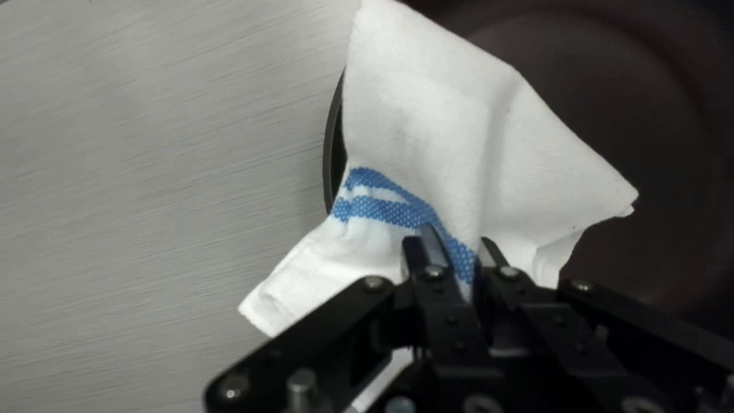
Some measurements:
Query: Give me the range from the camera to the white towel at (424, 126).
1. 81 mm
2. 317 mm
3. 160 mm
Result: 3
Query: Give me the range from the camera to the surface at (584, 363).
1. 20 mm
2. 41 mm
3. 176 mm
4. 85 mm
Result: 4
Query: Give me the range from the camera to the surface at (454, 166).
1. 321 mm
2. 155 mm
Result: 2
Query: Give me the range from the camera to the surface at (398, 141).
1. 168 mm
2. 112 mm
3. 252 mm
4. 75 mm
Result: 1
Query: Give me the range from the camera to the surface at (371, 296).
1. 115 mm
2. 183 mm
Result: 1
